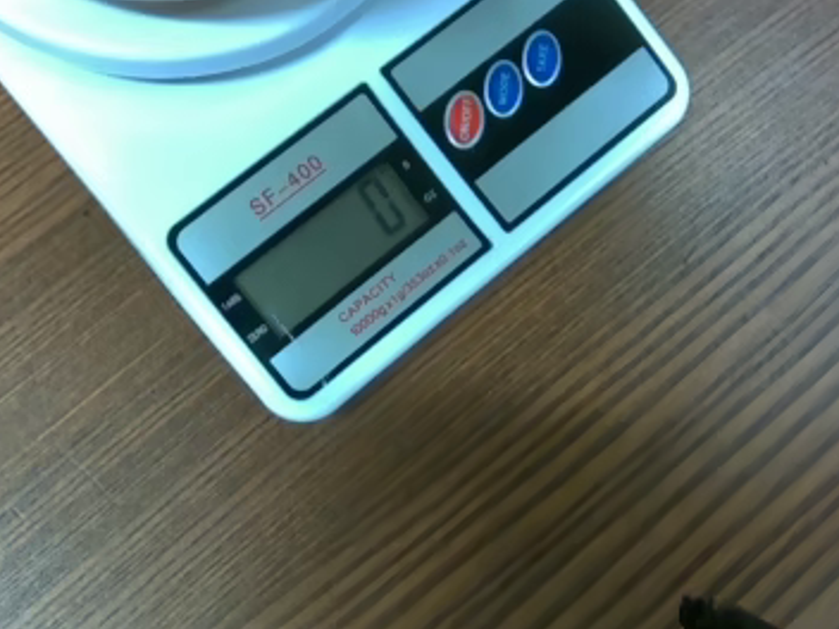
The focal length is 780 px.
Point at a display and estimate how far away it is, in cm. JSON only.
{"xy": [370, 218], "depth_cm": 20.4}
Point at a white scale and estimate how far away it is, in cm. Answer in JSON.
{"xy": [339, 132], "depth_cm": 20.4}
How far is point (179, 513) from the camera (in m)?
0.21
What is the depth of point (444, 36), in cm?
20.9
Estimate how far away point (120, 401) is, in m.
0.21
